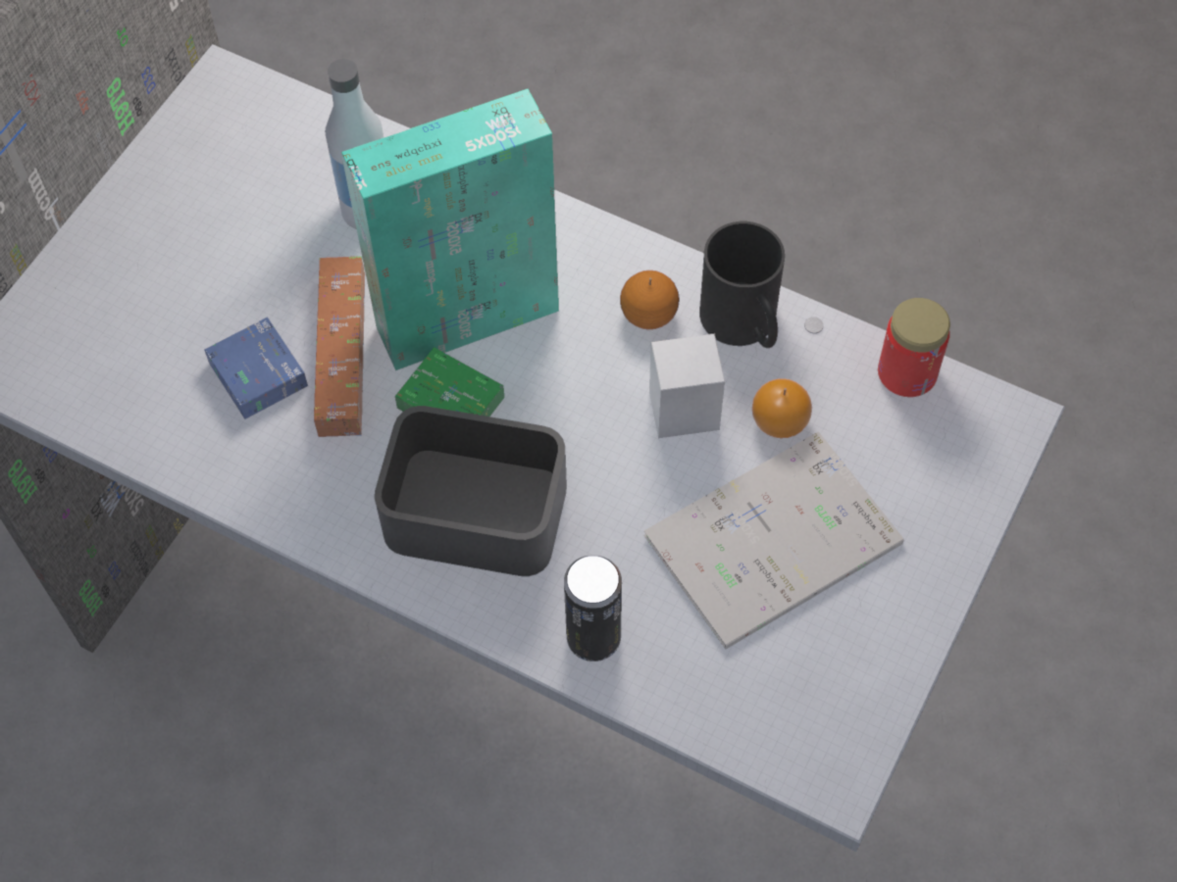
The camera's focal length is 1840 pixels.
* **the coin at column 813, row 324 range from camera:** 6.4 feet
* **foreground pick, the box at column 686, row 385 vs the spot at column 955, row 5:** The box at column 686, row 385
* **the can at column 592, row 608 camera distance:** 5.4 feet
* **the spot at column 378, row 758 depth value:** 8.1 feet
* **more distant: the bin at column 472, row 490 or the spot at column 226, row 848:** The spot at column 226, row 848
